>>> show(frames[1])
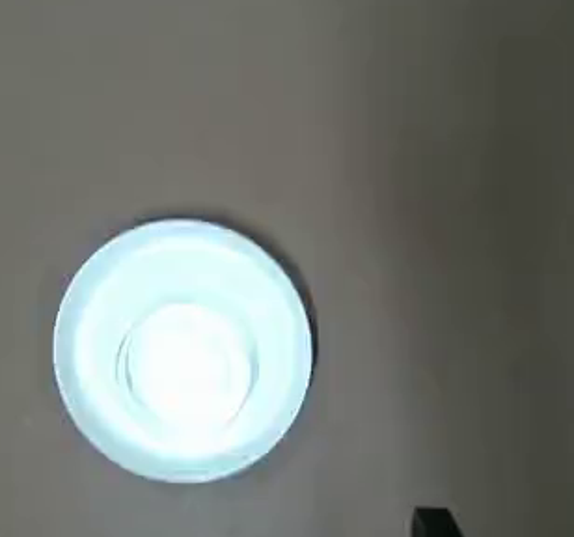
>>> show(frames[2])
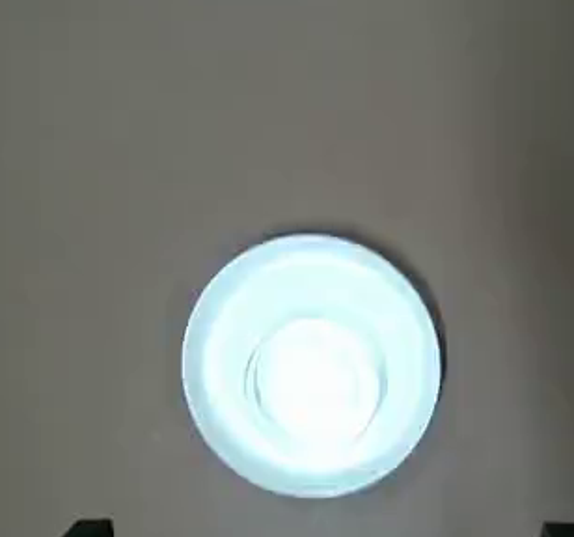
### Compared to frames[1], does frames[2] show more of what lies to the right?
no

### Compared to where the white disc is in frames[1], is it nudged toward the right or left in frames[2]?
right

